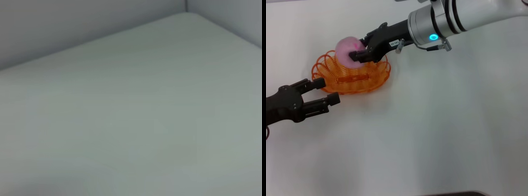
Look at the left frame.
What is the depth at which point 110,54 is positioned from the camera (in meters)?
0.649

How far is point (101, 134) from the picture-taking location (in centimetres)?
48.3

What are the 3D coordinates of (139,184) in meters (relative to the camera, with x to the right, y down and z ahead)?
(0.008, 0.083, 0.408)

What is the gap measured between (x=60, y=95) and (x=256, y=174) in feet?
0.927

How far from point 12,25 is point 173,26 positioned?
0.812 feet

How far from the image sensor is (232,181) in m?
0.392

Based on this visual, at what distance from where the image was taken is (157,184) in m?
0.404

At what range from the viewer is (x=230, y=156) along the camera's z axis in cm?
42.0

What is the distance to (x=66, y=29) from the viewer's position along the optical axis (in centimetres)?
68.4

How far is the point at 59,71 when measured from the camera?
2.065 feet

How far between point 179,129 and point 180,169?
2.42 inches

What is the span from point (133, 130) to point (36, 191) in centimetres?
12.4

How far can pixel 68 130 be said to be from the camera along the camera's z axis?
1.647 ft

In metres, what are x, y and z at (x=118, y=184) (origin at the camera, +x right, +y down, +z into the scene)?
(-0.012, 0.083, 0.413)

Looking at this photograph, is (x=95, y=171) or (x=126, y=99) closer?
(x=95, y=171)

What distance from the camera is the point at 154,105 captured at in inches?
20.26

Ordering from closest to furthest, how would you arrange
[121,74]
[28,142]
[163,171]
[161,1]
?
[163,171] < [28,142] < [121,74] < [161,1]

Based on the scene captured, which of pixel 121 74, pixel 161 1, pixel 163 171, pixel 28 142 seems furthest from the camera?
pixel 161 1

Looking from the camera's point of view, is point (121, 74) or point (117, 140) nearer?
point (117, 140)

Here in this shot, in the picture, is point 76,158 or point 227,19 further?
point 227,19

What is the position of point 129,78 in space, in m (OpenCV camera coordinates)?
(-0.002, -0.026, 0.578)

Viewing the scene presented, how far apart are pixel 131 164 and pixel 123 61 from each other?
225 millimetres

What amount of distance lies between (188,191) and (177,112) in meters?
0.125
